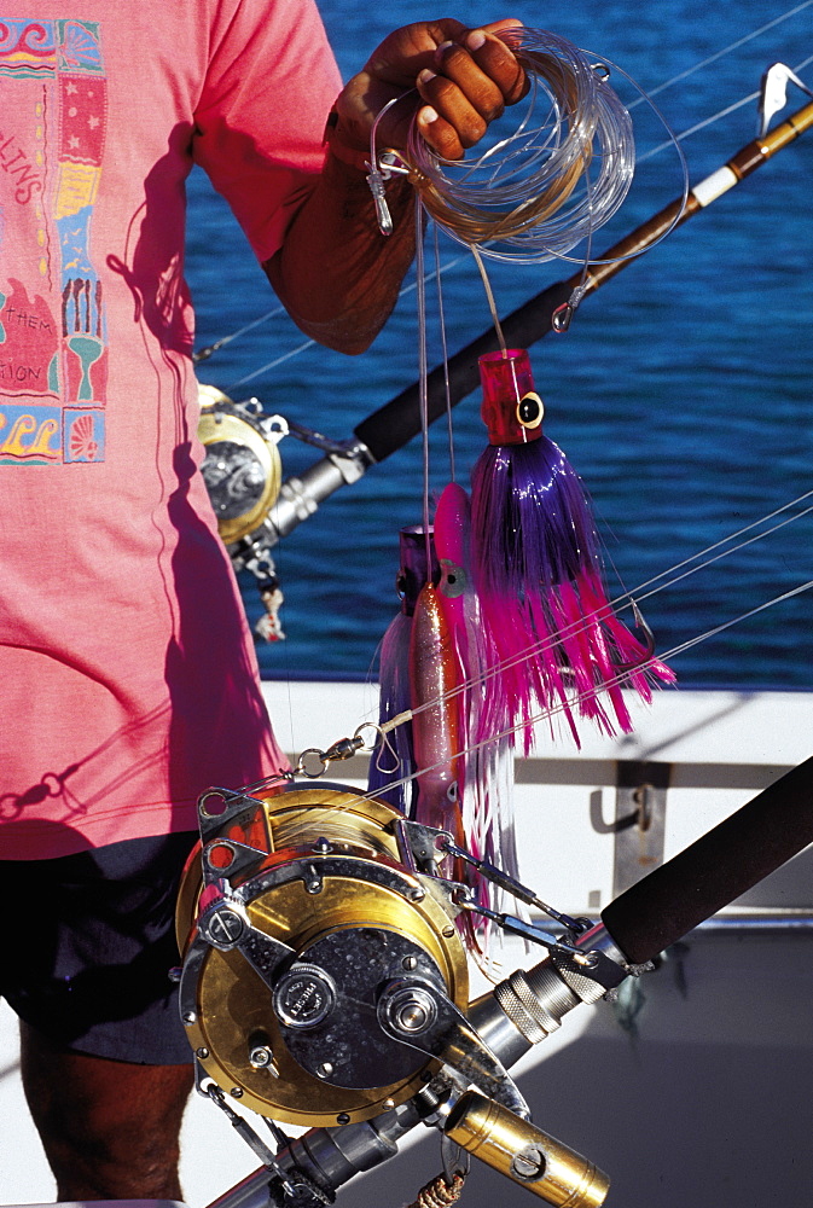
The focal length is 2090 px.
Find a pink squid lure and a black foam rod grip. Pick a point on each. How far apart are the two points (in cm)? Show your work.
Pink squid lure: pixel (544, 578), depth ≈ 147.5 cm
Black foam rod grip: pixel (459, 376), depth ≈ 219.5 cm
Gap across the image ≈ 22.5 cm
Depth gap = 219.5 − 147.5 = 72.0 cm
Distance = √(gap across the image² + depth gap²) = √(22.5² + 72.0²) = 75.4 cm
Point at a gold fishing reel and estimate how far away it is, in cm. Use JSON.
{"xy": [313, 953], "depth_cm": 126.3}
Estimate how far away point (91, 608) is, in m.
1.615
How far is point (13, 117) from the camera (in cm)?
156.2
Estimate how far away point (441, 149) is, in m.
1.305
